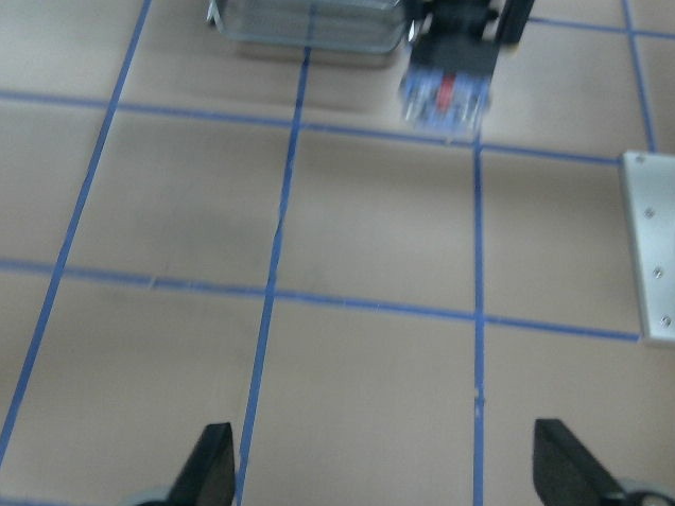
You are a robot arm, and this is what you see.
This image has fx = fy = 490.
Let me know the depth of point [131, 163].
61.1cm
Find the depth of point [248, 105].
65.2cm
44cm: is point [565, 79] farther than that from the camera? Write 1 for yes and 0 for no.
1
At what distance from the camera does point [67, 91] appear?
64.7cm
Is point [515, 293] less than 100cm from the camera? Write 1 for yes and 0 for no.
1
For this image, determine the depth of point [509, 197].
62.0cm
